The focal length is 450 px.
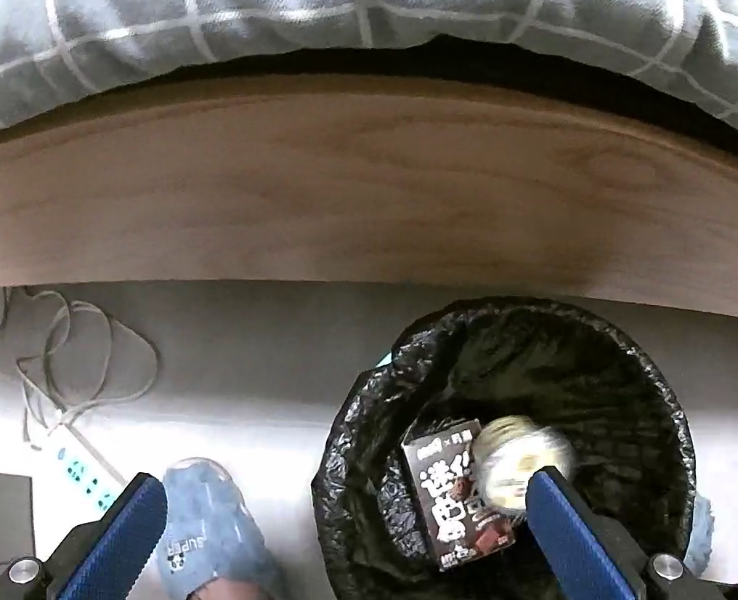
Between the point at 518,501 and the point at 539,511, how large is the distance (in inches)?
12.18

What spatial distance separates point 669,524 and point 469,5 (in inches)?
13.97

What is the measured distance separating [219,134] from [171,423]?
444 millimetres

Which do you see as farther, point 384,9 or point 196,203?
point 196,203

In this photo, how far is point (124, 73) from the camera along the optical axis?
122 mm

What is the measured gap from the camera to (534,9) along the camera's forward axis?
9.9cm

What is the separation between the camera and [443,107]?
16.3 centimetres

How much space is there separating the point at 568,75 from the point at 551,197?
68 millimetres

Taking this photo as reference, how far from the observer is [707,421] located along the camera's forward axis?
510 millimetres

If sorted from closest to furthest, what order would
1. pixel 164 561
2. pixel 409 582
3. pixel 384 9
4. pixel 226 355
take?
pixel 384 9, pixel 409 582, pixel 164 561, pixel 226 355

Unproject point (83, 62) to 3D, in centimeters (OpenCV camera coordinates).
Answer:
(-9.2, -8.3, 11.1)

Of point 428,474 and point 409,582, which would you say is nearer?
point 409,582

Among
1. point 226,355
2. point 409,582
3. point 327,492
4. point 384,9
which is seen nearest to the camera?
point 384,9

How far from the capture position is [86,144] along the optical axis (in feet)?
0.56

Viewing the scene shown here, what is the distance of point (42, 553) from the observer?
423 mm

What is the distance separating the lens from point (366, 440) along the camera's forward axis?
0.921ft

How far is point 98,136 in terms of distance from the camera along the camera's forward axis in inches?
6.54

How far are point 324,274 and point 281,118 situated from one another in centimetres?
14.3

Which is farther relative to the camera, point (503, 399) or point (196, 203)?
point (503, 399)

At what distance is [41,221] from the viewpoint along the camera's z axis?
225 mm

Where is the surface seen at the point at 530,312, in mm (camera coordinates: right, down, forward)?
(114, 7, 303)

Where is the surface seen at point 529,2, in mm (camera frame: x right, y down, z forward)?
(44, -83, 97)

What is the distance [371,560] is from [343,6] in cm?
30.7
